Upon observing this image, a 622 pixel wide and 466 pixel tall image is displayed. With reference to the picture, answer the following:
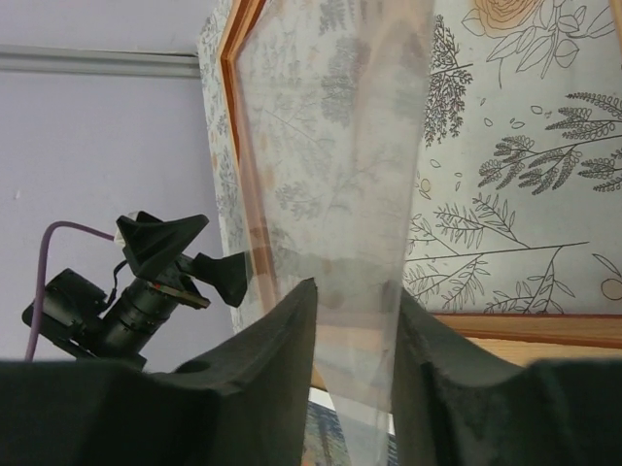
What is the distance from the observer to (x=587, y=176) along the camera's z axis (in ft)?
0.47

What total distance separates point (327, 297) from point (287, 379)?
268 millimetres

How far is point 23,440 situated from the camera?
3.2 centimetres

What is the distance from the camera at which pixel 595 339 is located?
0.465 ft

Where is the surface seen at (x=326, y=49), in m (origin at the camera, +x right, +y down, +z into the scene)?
(0.011, -0.132, 0.303)

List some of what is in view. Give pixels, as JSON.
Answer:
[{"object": "clear sheet", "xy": [362, 194]}]

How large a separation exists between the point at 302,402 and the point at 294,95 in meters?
0.31

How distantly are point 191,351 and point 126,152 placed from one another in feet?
1.16

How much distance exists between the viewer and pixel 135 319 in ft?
1.58

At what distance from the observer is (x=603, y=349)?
0.14 metres

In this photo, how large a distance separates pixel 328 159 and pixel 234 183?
0.964ft

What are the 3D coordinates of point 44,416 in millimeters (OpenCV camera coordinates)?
(-20, 14, 33)

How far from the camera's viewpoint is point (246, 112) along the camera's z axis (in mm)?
495

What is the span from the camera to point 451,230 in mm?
210

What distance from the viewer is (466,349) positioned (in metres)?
0.08

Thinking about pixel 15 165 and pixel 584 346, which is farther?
pixel 15 165

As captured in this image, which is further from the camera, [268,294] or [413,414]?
[268,294]

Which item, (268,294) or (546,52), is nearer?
(546,52)
